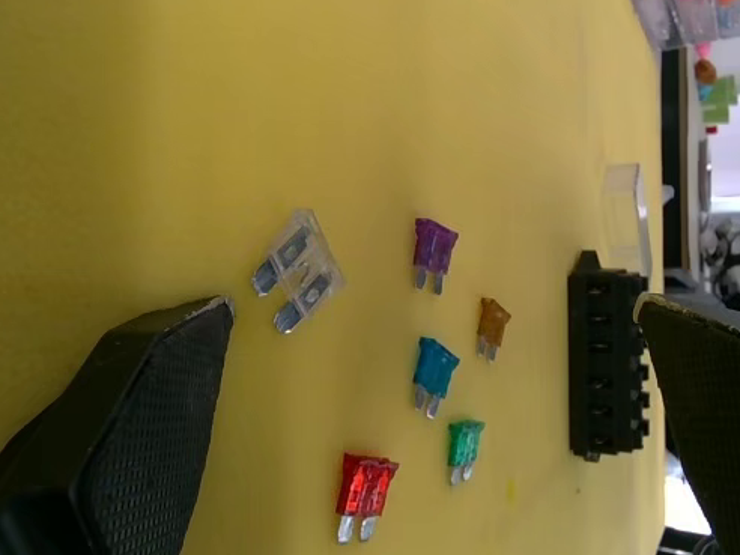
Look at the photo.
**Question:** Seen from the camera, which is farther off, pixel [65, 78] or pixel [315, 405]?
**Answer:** Pixel [315, 405]

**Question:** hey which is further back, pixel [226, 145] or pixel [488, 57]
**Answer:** Pixel [488, 57]

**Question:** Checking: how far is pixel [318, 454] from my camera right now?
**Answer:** 4.6 inches

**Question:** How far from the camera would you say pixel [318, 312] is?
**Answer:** 4.6 inches

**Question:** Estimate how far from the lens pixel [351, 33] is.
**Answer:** 5.1 inches

